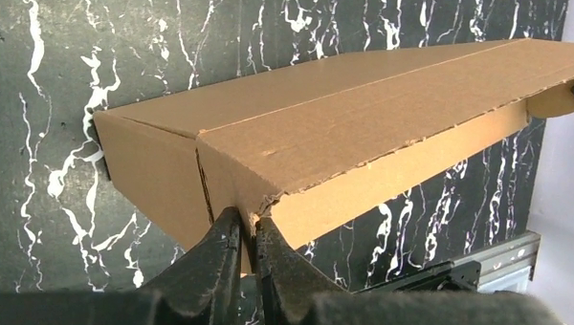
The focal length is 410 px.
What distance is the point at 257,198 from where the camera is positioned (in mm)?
127

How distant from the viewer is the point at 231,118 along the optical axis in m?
0.180

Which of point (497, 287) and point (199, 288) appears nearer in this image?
point (199, 288)

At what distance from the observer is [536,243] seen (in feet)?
2.610

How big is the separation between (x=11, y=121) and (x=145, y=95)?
0.319 feet

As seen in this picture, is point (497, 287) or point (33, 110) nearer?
point (33, 110)

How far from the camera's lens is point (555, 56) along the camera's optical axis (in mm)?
256

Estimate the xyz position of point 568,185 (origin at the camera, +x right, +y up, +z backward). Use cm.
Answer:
(48.2, -4.0, -74.5)

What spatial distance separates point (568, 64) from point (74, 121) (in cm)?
32.1

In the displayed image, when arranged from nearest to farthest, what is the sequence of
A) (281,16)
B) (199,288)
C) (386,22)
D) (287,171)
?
1. (199,288)
2. (287,171)
3. (281,16)
4. (386,22)

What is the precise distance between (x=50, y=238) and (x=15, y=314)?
1.045ft

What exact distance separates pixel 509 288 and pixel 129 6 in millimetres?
787

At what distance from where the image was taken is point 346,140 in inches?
5.88

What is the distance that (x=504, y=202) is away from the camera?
0.705 meters

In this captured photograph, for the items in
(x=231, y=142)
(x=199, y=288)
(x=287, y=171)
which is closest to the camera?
(x=199, y=288)

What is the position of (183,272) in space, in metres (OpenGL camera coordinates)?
(-0.022, -0.023, -0.084)

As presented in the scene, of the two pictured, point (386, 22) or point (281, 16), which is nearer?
point (281, 16)

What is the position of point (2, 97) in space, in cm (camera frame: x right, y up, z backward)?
(-19.5, 4.4, -26.6)

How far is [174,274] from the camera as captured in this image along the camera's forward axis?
0.274 feet

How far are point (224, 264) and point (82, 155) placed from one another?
25.8 centimetres

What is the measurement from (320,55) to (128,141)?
0.782 ft

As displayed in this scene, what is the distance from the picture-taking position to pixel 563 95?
28.4cm

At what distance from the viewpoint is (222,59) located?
0.356 m
